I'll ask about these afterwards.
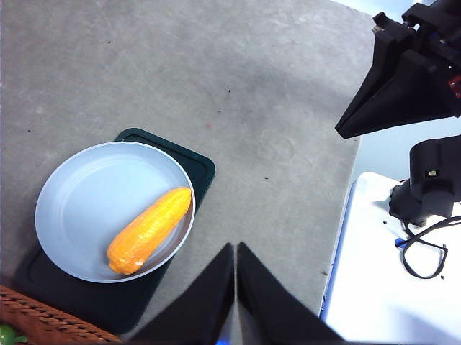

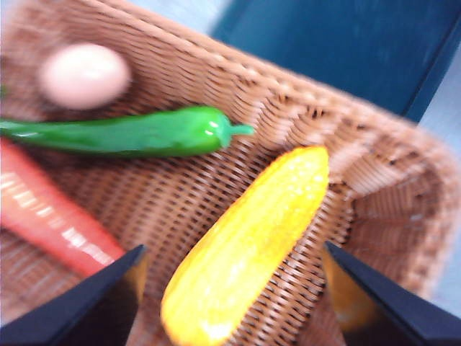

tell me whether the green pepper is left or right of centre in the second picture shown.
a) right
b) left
b
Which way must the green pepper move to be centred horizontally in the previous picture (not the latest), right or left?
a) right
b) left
a
